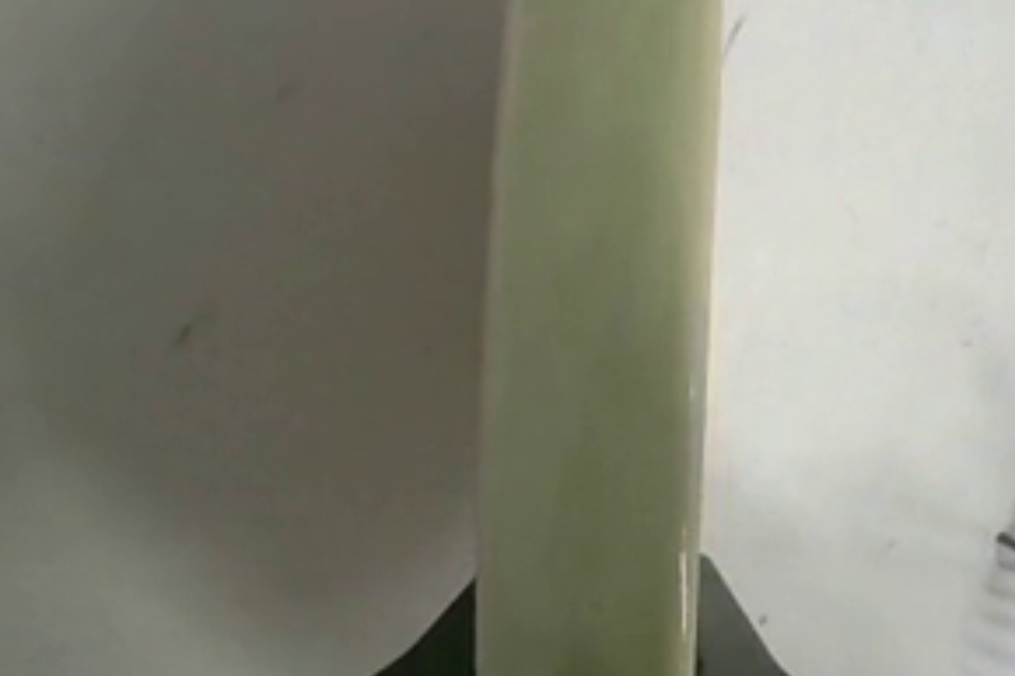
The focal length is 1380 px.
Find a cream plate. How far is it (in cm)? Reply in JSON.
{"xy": [596, 225], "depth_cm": 9.3}
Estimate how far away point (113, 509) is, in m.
0.21
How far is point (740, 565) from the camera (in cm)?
35.7
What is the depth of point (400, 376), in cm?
24.7
